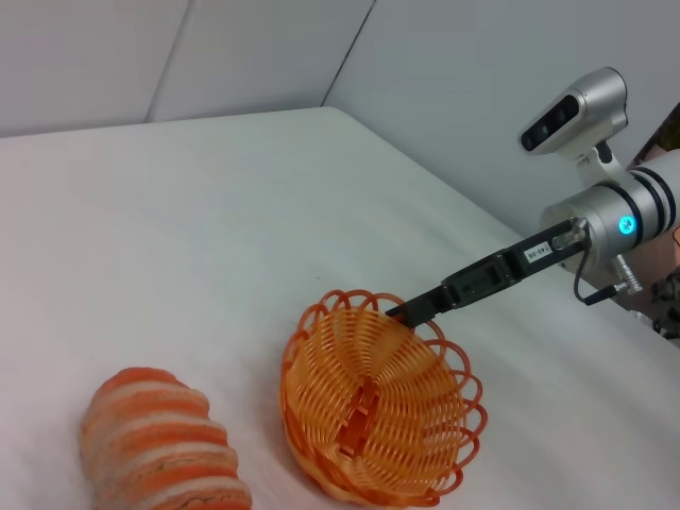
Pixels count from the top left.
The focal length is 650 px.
Between point (200, 454) and the basket at (372, 425), the one closer to the camera is point (200, 454).
The camera is separated from point (242, 335) by 411 millimetres.
In camera coordinates, point (265, 201) has a depth of 575 millimetres.
Point (322, 253) sits 548 millimetres from the camera.
The estimated depth of point (159, 123) from the camera is 599 millimetres.
Point (446, 82) lies at roughly 845 millimetres from the camera.
The estimated depth of point (123, 283) from the camera is 397 millimetres.
